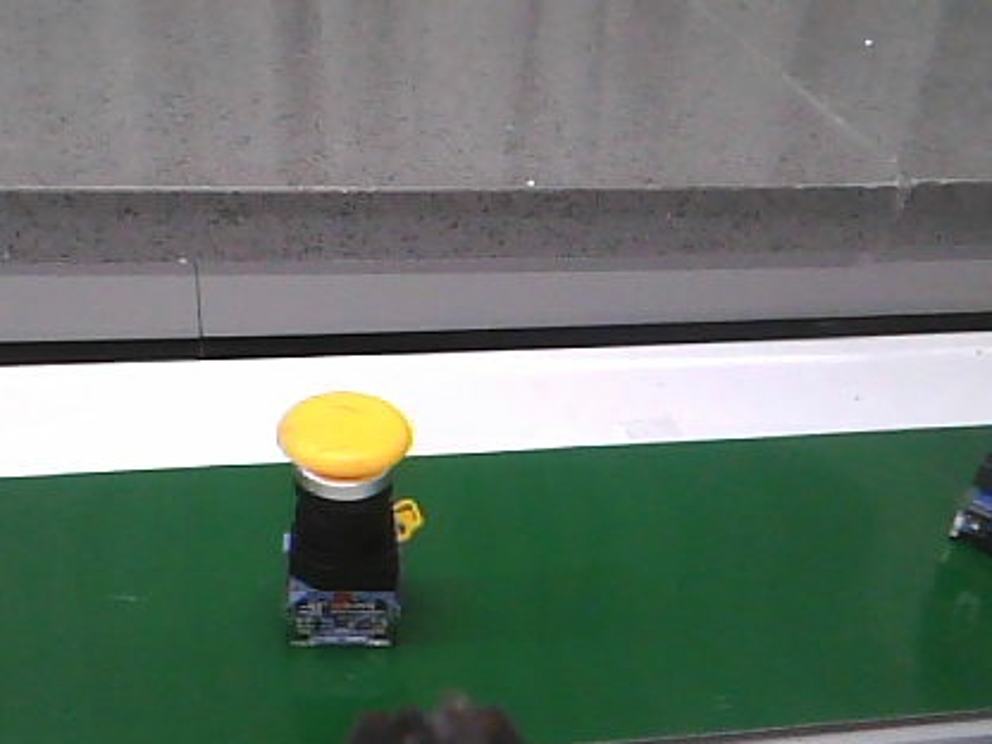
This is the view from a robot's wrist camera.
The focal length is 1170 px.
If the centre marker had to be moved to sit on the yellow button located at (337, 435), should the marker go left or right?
left

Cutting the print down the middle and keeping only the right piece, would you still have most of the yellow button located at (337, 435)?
no

